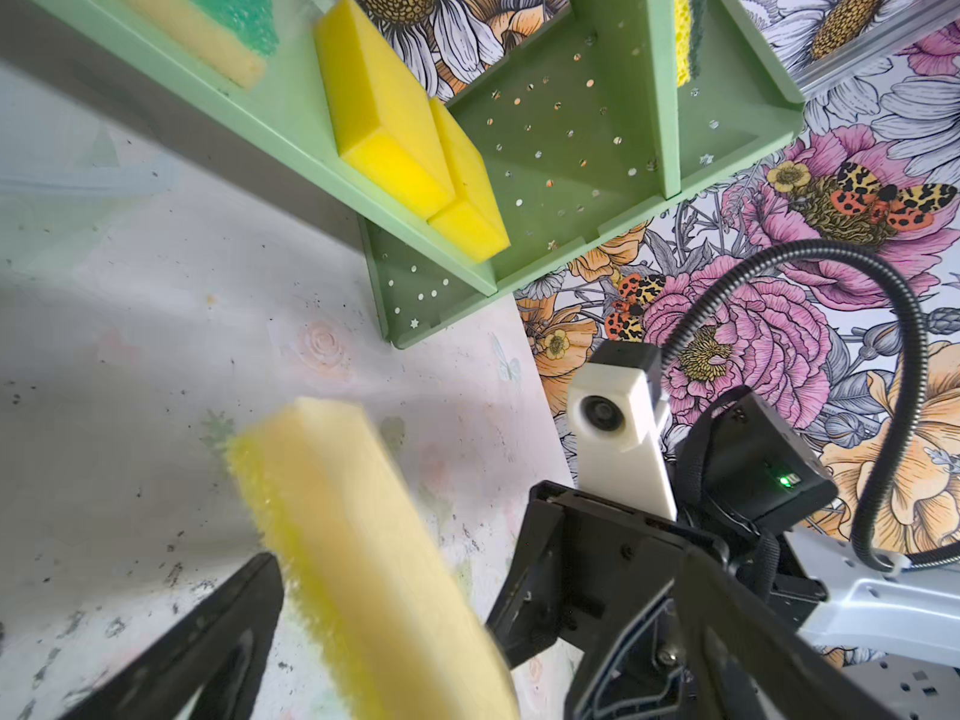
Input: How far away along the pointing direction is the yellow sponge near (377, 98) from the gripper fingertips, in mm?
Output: 160 millimetres in the pointing direction.
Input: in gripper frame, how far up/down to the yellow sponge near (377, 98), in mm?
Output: You'd move 100 millimetres up.
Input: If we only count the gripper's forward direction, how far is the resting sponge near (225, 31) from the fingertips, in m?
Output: I'd say 0.100 metres.
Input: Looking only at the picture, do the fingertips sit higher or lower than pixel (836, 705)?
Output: In the picture, the fingertips appear higher than pixel (836, 705).
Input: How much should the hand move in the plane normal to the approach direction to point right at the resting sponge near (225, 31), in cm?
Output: Go 8.1 centimetres left and 11.5 centimetres up.
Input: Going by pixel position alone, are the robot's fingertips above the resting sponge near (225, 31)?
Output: No.
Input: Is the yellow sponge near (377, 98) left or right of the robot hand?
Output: Left, no doubt.
